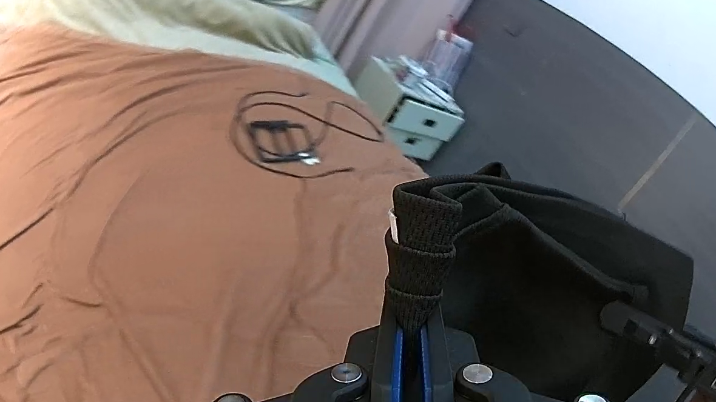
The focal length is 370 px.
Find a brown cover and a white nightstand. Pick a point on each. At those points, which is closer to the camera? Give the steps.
Brown cover: pixel (113, 272), depth ≈ 34.6 cm
White nightstand: pixel (420, 119), depth ≈ 163.8 cm
Comparison: 34.6 < 163.8
Closer: brown cover
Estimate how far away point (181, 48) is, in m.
0.758
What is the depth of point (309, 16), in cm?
146.6
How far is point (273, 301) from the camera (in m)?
0.464
